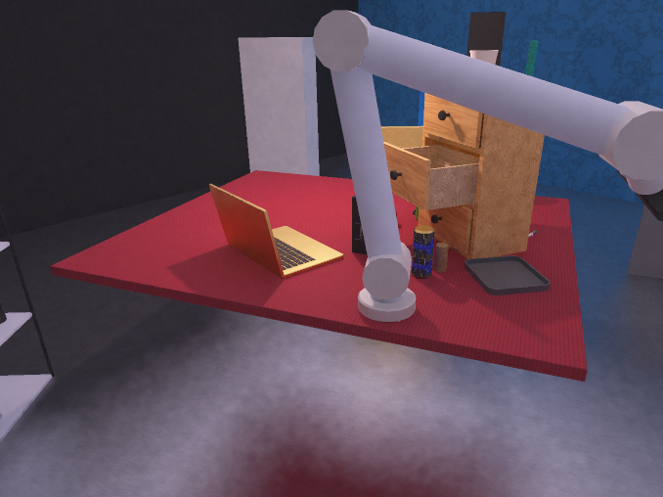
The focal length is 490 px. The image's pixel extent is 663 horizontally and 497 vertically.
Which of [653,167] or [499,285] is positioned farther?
[499,285]

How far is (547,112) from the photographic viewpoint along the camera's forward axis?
776mm

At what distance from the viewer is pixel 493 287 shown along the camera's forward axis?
1230mm

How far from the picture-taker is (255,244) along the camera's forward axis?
134.3 cm

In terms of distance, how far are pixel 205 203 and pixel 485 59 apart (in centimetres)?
114.0

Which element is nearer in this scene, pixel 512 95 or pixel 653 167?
pixel 653 167

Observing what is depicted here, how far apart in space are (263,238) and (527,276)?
700mm

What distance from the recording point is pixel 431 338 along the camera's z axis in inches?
40.67

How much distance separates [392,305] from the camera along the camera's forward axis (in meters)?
1.093

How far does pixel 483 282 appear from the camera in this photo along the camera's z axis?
4.024ft

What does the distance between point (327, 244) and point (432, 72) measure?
2.483 ft

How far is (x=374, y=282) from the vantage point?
1069 mm

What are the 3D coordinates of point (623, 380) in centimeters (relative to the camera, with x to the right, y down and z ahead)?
(121.8, 55.0, 200.2)

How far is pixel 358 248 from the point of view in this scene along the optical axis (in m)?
1.442

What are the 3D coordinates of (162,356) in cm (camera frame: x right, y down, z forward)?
(-76.3, 49.1, 224.2)

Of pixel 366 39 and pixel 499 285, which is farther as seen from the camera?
pixel 499 285

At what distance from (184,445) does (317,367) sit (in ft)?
2.075
